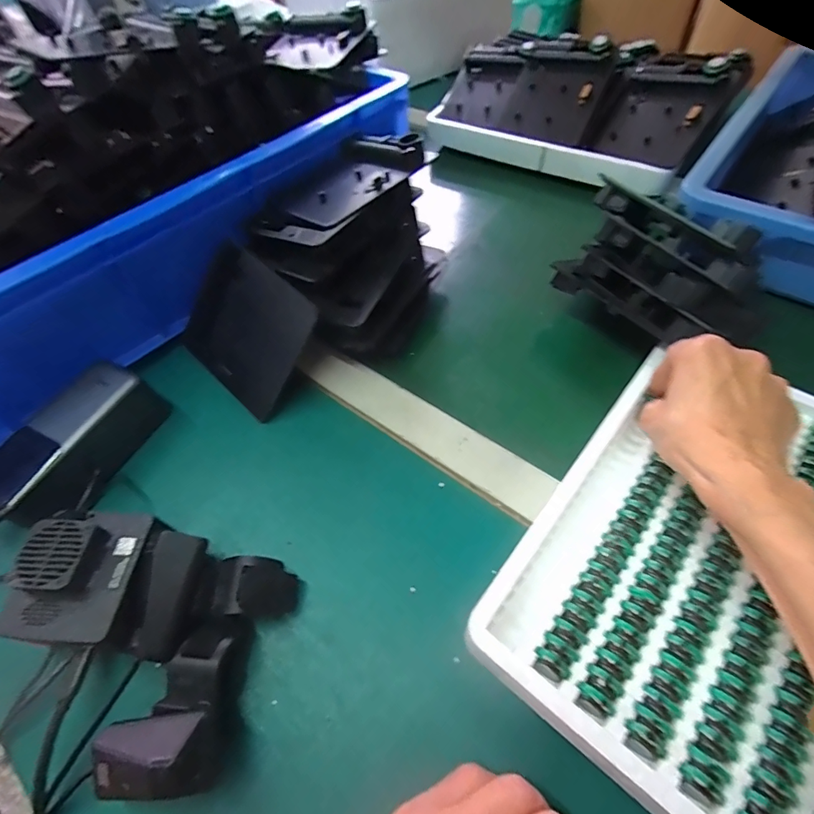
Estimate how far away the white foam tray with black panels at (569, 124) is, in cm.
55.2
